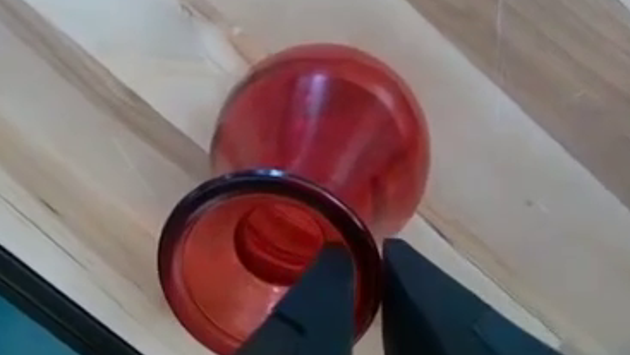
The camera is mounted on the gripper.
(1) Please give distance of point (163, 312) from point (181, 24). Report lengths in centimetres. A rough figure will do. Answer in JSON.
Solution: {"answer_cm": 12}
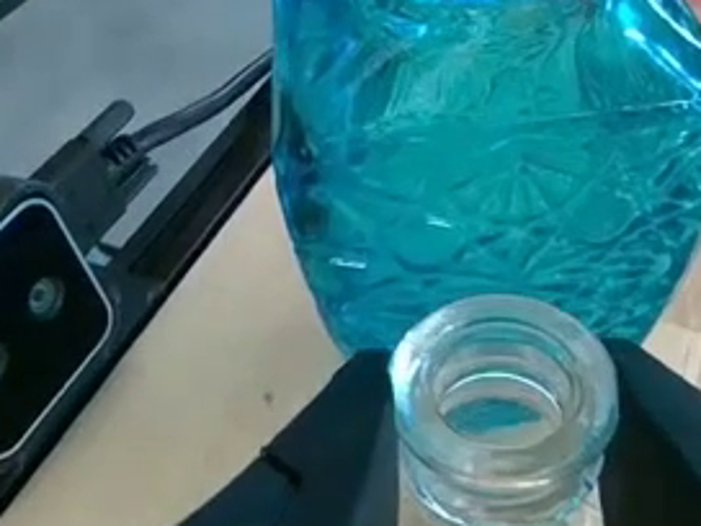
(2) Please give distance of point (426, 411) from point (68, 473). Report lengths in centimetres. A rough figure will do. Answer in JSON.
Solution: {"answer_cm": 12}
